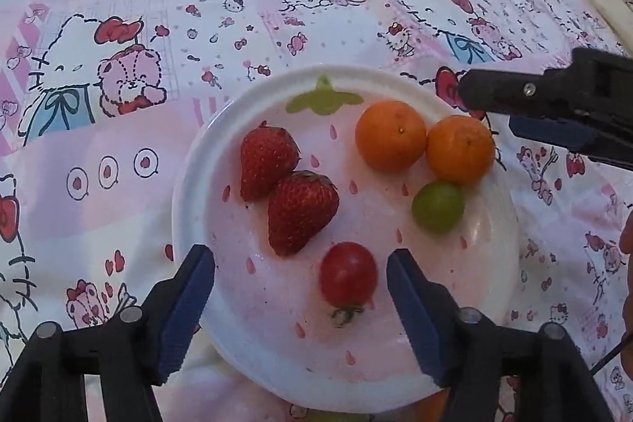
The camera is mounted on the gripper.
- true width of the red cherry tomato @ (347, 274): 2.9 centimeters
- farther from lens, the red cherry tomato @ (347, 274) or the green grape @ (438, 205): the green grape
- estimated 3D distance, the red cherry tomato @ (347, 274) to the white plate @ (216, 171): 8.4 centimeters
